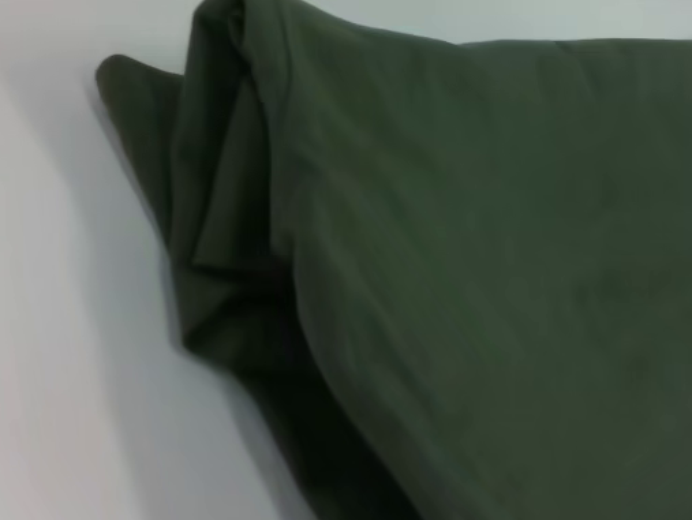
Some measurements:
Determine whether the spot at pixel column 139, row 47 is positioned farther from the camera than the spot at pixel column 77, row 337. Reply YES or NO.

YES

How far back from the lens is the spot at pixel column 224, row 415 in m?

0.241 meters

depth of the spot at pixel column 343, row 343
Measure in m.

0.251 meters

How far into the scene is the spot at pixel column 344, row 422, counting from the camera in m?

0.249 meters

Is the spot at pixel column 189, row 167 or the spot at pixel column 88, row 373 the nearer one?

The spot at pixel column 88, row 373

